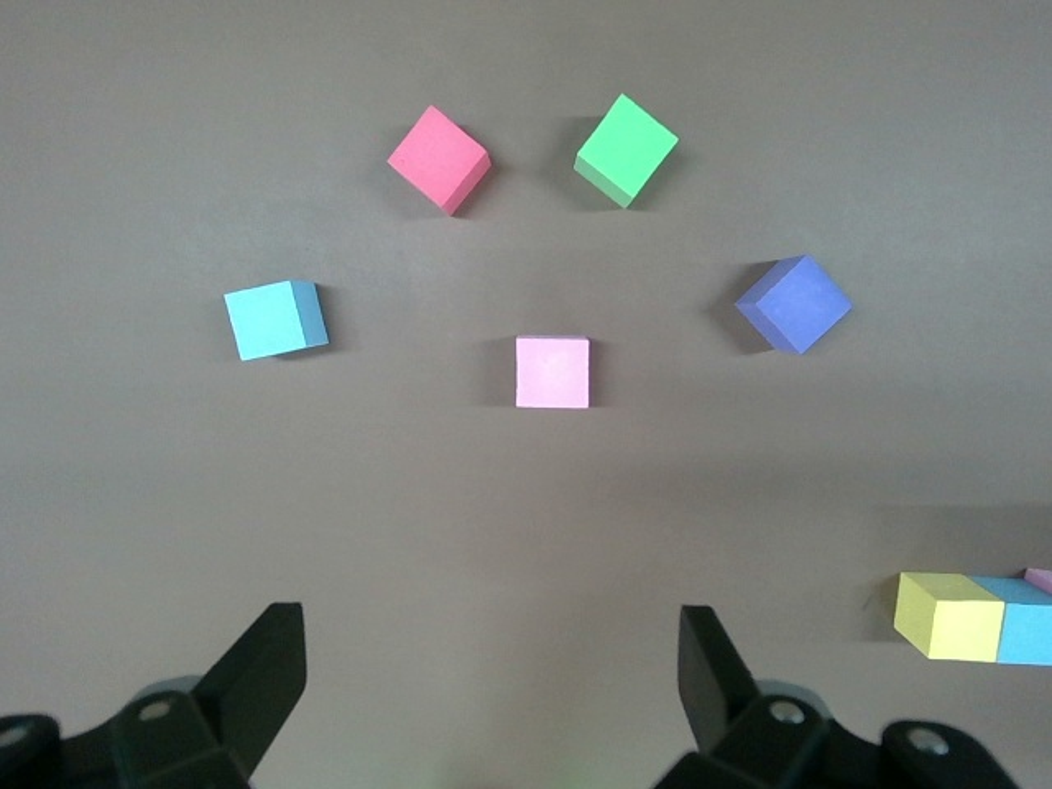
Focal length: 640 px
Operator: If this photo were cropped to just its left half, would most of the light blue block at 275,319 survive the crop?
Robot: yes
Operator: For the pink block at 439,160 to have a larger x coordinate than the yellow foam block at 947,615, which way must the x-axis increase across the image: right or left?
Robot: left
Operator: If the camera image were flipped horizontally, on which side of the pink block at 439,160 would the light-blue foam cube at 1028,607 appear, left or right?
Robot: left
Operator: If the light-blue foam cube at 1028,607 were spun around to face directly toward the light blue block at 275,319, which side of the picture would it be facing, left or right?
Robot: left
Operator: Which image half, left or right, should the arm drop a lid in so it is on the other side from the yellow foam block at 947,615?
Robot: left
